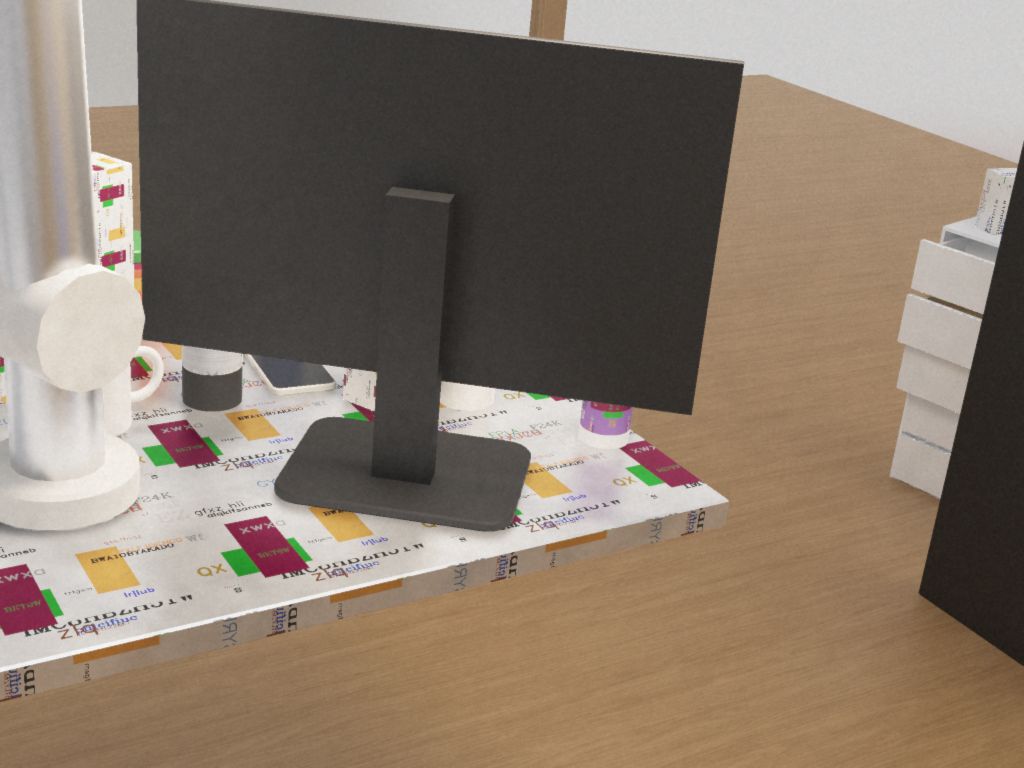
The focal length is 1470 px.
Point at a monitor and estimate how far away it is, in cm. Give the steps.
Location: (428, 228)
Opposite edges: (141, 242), (707, 306)
Span in the image = √((707 − 141)² + (306 − 242)²) = 570 px
Actual span ≈ 50.9 cm
Distance from the camera = focal length × actual span ÷ span in the image = 1470 × 50.9 ÷ 570 = 131.3 cm
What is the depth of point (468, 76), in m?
1.218
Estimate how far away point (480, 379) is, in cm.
132.5
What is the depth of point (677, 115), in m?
1.206
